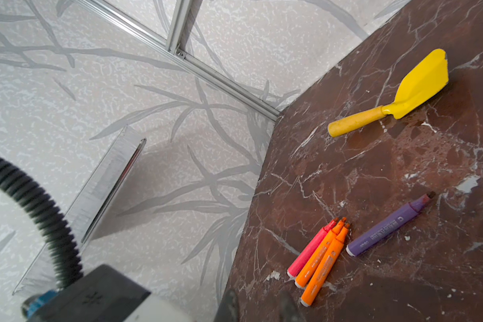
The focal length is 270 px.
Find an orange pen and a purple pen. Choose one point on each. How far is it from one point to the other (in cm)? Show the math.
Orange pen: at (336, 245), depth ≈ 36.8 cm
Purple pen: at (407, 212), depth ≈ 29.4 cm
Offset across the image ≈ 8.1 cm
Depth offset = 36.8 − 29.4 = 7.4 cm
Total distance = √(offset across the image² + depth offset²) = √(8.1² + 7.4²) = 11.0 cm
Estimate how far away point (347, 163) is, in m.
0.45
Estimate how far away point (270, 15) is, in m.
0.65
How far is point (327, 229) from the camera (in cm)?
39.9
